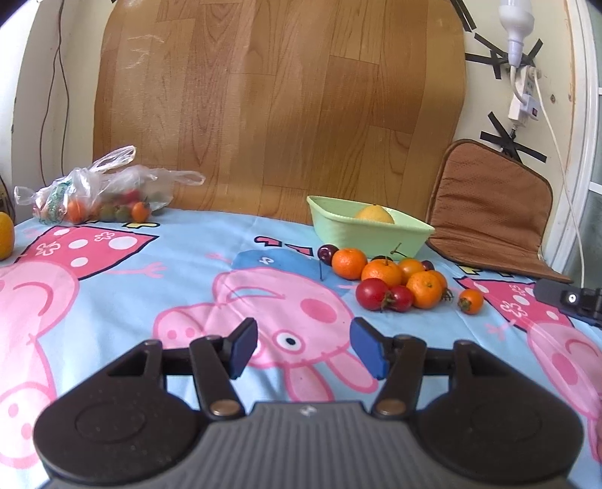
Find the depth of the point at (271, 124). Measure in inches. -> About 18.0 inches.
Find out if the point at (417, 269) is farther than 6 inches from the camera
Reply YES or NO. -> YES.
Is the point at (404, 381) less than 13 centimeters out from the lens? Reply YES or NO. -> YES.
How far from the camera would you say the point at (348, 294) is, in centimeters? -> About 27.0 centimeters.
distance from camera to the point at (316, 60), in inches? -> About 15.7 inches.
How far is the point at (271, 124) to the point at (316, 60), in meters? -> About 0.146 meters.
